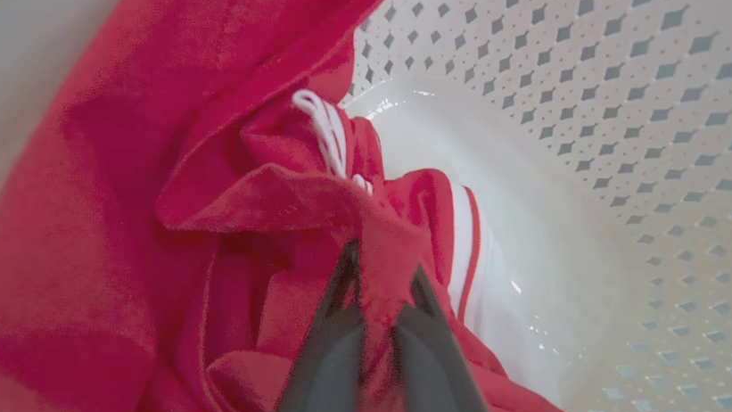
Question: How far is the perforated basket wall @ column 708, row 194 located from the spot at pixel column 489, row 301 (mm)? Just the number.
Answer: 97

Question: More than 90mm between the camera and the perforated basket wall @ column 708, row 194?
Answer: Yes

Question: depth from camera for the spot at pixel column 724, row 223
(in mm) Just the number.
Answer: 153

Question: Would you say the spot at pixel column 545, row 289 or the spot at pixel column 594, row 9 is farther from the camera?
Answer: spot at pixel column 545, row 289

Question: Would you say the spot at pixel column 689, row 197 or the spot at pixel column 489, row 301 is farther from the camera?
Answer: spot at pixel column 489, row 301

